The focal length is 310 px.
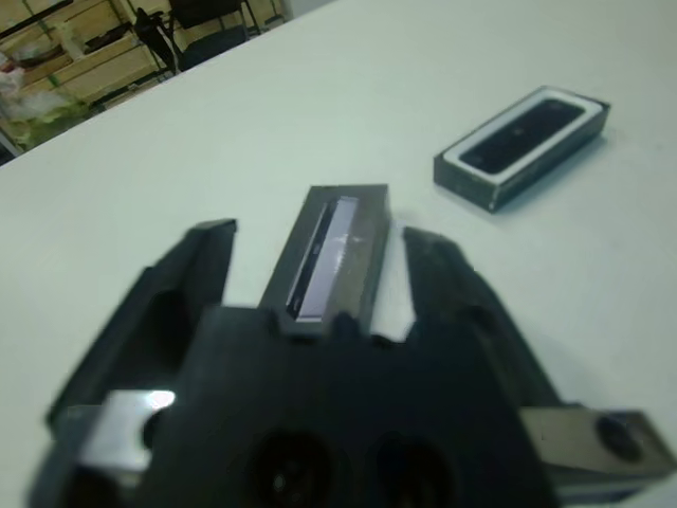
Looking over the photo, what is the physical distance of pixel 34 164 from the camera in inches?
18.44

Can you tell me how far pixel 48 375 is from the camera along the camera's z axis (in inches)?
7.79

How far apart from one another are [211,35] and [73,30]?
0.976 metres

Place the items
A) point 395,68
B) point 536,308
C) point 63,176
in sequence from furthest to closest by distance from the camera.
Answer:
point 63,176 → point 395,68 → point 536,308

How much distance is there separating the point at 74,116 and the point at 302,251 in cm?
250.3

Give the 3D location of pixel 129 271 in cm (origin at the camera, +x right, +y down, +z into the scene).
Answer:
(-14.7, 1.3, 24.1)

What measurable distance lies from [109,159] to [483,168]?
42.6 centimetres

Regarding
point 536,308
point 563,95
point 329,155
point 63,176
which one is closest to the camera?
point 536,308

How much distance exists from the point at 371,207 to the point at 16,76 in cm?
291.1

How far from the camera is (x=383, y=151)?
9.88 inches

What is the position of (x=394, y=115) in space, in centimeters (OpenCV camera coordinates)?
(6.6, -12.5, 28.0)

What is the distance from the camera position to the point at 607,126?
0.205m

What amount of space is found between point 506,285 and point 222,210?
0.685ft

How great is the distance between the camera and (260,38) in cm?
56.4

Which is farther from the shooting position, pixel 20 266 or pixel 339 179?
pixel 20 266

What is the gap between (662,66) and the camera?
9.06 inches

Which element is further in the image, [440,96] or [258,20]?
[258,20]

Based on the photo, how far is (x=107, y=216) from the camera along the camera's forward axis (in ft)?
1.000

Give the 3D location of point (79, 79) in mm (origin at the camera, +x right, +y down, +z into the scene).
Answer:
(-1596, -1165, 2041)

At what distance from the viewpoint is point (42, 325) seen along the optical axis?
0.230 m

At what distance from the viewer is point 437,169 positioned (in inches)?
7.97

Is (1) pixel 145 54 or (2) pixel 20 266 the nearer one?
(2) pixel 20 266

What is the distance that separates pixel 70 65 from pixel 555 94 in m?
2.810
